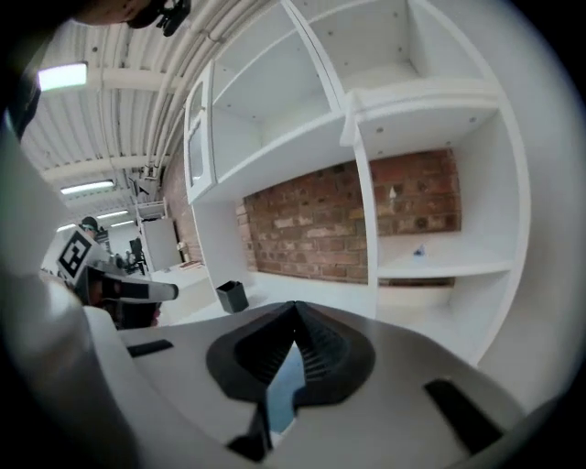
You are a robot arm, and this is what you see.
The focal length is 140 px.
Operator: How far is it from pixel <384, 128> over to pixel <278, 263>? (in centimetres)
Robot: Straight line: 72.9 cm.
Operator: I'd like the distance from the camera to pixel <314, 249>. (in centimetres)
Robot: 62.8 cm from the camera.
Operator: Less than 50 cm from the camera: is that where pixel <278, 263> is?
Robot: No
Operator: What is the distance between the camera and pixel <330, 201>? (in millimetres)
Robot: Close to 535 mm.
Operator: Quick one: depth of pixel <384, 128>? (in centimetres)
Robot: The depth is 18.0 cm.
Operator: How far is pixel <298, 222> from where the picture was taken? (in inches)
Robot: Approximately 25.3 in.
